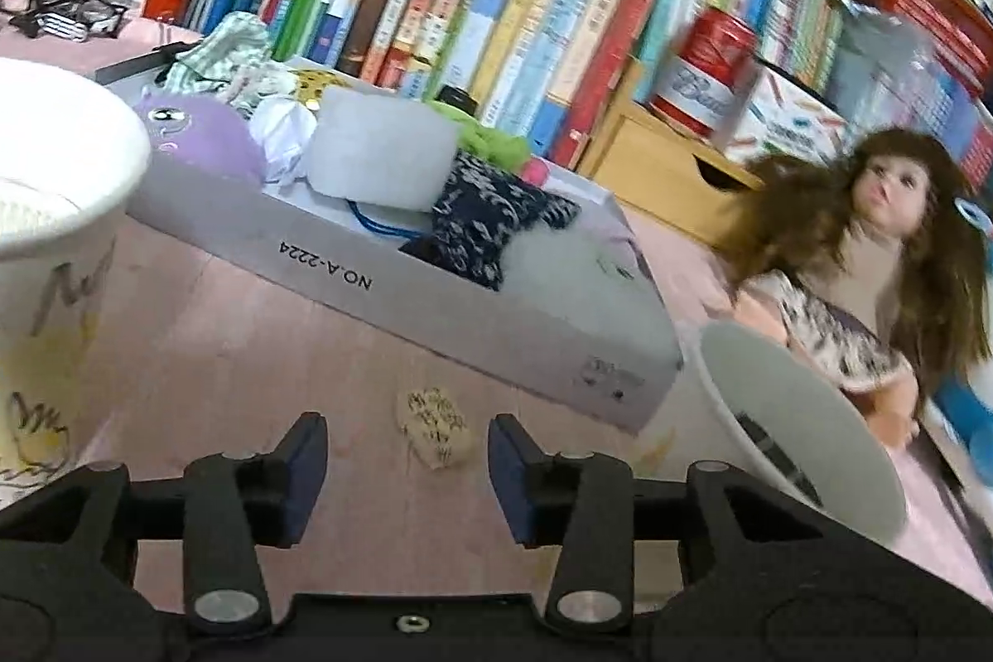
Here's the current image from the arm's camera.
A point further along the ray from the purple plush toy at (197, 131) past the white tissue at (376, 150) lies on which side of the white tissue at (376, 150), right or left?
right

In a swap of the purple plush toy at (197, 131) and the white tissue at (376, 150), is the purple plush toy at (197, 131)'s trip across the image toward the right or left?
right

